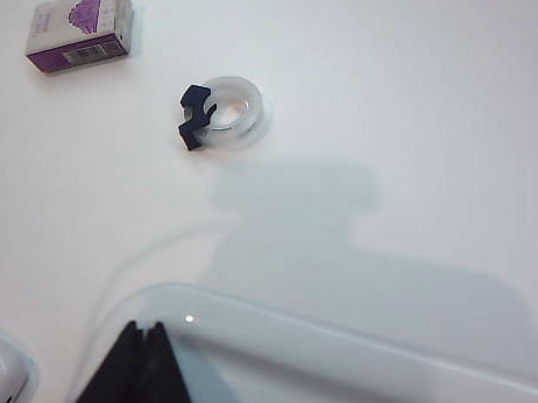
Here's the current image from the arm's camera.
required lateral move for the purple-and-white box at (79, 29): left
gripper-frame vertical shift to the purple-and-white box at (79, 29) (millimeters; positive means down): 54
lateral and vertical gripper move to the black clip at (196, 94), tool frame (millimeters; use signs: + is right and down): (4, 68)
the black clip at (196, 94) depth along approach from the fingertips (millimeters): 236
